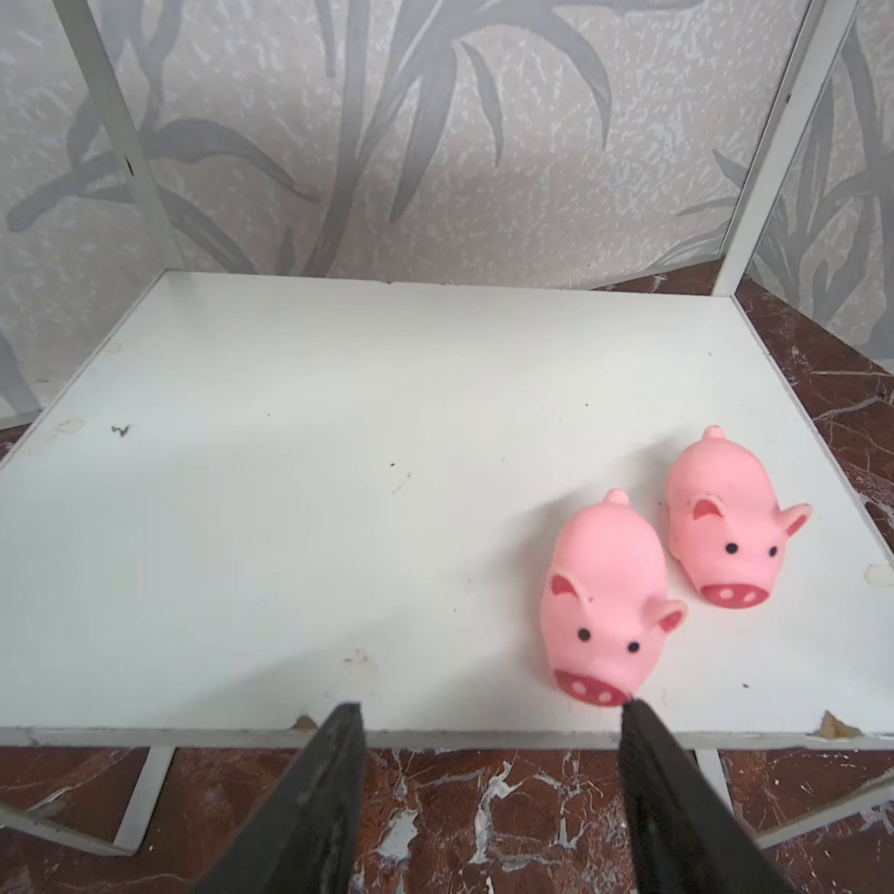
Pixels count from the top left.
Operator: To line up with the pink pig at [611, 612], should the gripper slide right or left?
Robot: right
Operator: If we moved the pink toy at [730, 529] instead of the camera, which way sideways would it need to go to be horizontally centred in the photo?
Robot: left
